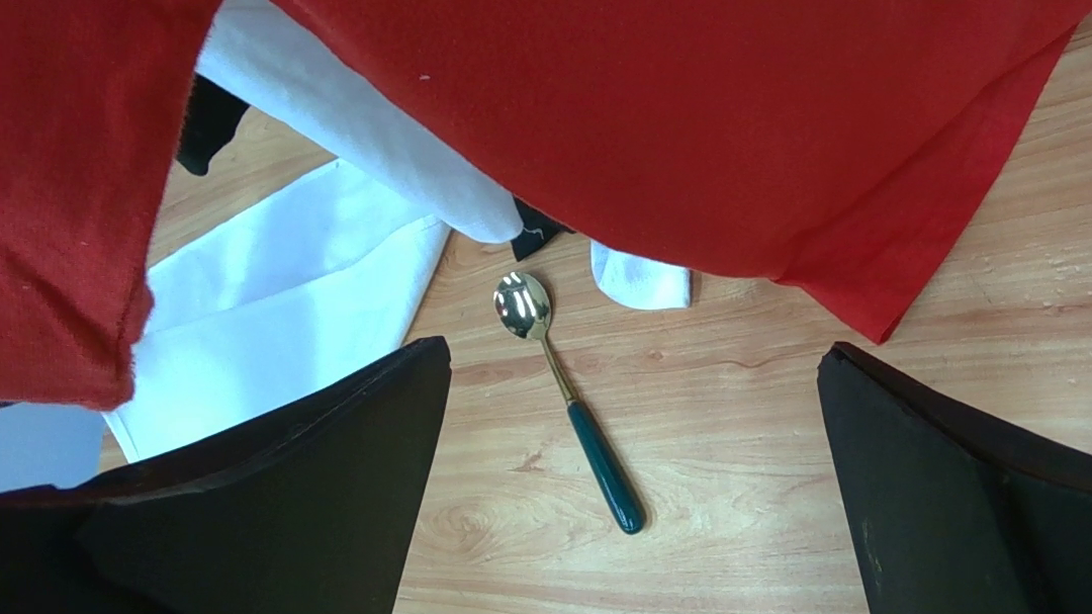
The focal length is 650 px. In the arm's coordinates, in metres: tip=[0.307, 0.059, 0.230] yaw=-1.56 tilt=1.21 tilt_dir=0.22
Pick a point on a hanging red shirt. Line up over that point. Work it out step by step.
Hanging red shirt: at (677, 68)
Going straight down, the gripper lands at: (844, 411)
Error right in the image ≈ 0.011 m (measured in the arm's xy plane; from this camera angle, the point appears left of the landing spot)
Error up in the image ≈ 0.075 m
Image right, in the arm's axes = (cos(yaw), sin(yaw)) = (cos(-1.56), sin(-1.56)) = (0.011, -1.000)
Image up, in the arm's axes = (-sin(yaw), cos(yaw)) = (1.000, 0.011)
Move = error right · image right + error up · image up = 0.011 · (0.011, -1.000) + 0.075 · (1.000, 0.011) = (0.075, -0.010) m
New position = tip + move = (0.307, 0.059) + (0.075, -0.010) = (0.382, 0.049) m
Distance to move = √(0.075² + (-0.010)²) = 0.076 m
Already lined up (within 0.02 m)? 0.076 ≥ 0.02, so no
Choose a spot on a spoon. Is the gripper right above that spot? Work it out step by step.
Spoon: at (595, 447)
Going straight down, the gripper lands at: (844, 411)
Error right in the image ≈ -0.144 m
Error up in the image ≈ -0.015 m
Image right, in the arm's axes = (cos(yaw), sin(yaw)) = (cos(-1.56), sin(-1.56)) = (0.011, -1.000)
Image up, in the arm's axes = (-sin(yaw), cos(yaw)) = (1.000, 0.011)
Move = error right · image right + error up · image up = -0.144 · (0.011, -1.000) + (-0.015) · (1.000, 0.011) = (-0.017, 0.144) m
New position = tip + move = (0.307, 0.059) + (-0.017, 0.144) = (0.290, 0.203) m
Distance to move = √((-0.017)² + 0.144²) = 0.145 m
Lined up (within 0.02 m)? 0.145 ≥ 0.02, so no
